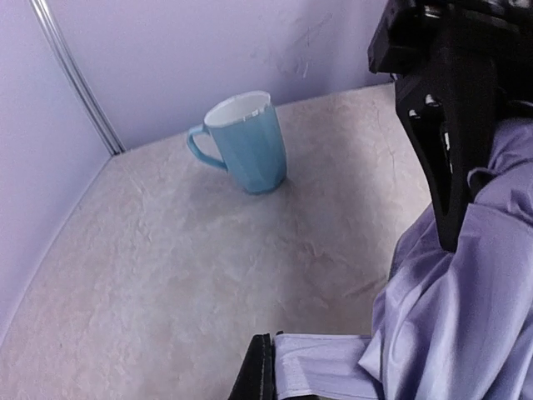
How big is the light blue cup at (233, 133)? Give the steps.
Actual span ≈ 12.0 cm
Opposite edges: (225, 100), (247, 192)
Apparent span = sqrt((247 - 225)^2 + (192 - 100)^2) = 95 px
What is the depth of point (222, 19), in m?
0.533
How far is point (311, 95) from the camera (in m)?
0.643
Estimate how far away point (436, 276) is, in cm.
9.1
